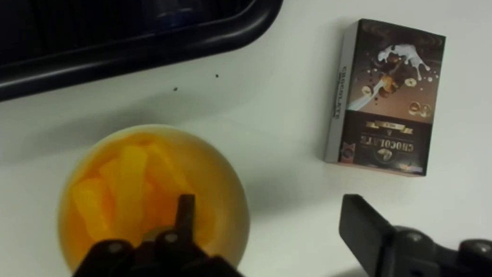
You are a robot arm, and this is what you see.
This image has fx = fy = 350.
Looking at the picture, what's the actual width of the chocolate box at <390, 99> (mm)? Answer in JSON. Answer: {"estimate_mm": 52}
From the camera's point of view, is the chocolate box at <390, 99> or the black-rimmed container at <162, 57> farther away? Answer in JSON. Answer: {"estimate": "chocolate box"}
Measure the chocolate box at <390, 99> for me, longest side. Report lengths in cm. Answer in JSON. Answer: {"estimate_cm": 7.7}
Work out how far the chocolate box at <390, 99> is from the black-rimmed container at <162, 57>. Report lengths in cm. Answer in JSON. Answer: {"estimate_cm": 12.2}
